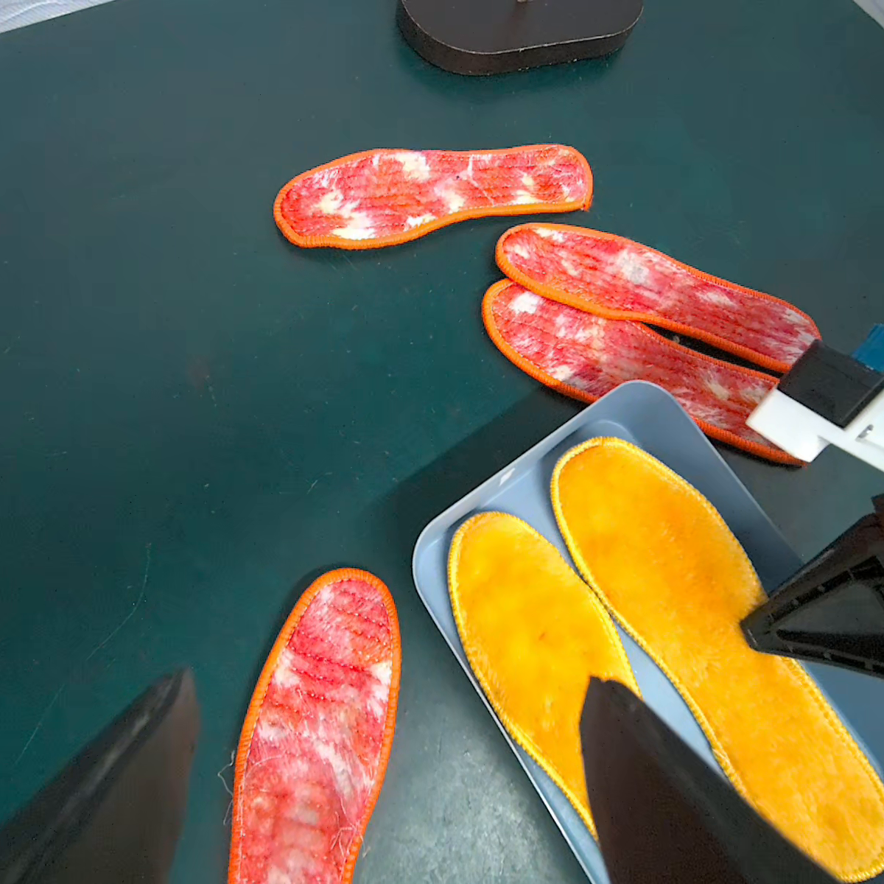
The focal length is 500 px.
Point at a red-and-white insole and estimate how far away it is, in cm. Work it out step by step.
Pixel: (318, 728)
Edge pixels: (245, 717), (391, 745)
Size in pixels = √((391 - 245)² + (745 - 717)²) = 149 px
Physical size ≈ 7.4 cm
Depth = focal length × physical size / size in pixels = 500 × 7.4 / 149 = 24.8 cm
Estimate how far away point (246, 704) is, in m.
0.255
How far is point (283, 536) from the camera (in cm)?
28.1
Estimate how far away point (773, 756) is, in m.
0.264
